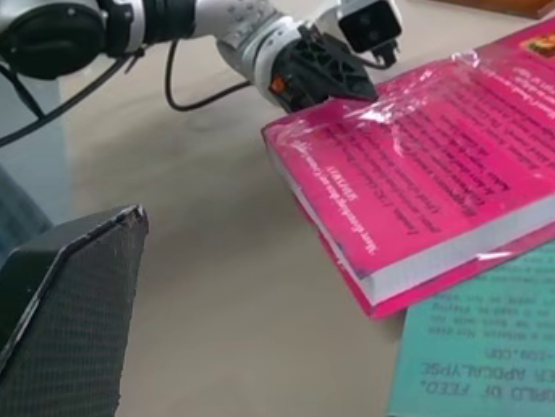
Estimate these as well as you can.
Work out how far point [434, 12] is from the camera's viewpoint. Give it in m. 0.607 m.
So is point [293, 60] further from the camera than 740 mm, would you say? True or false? False.
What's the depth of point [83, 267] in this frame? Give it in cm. 8.0 cm.
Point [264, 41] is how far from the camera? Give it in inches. 17.6 in.
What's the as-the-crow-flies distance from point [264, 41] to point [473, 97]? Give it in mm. 155 mm.
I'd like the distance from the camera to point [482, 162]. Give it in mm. 328 mm.
